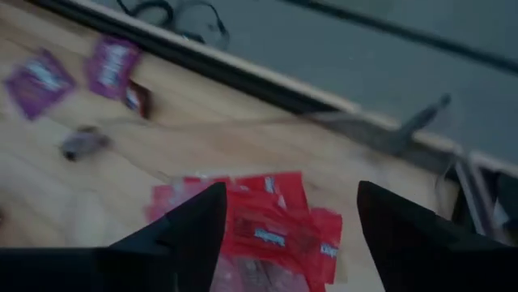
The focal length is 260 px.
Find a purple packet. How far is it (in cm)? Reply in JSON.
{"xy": [40, 82], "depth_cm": 33.8}
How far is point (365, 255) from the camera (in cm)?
23.8
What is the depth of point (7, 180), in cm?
29.6
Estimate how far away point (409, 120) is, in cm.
26.6
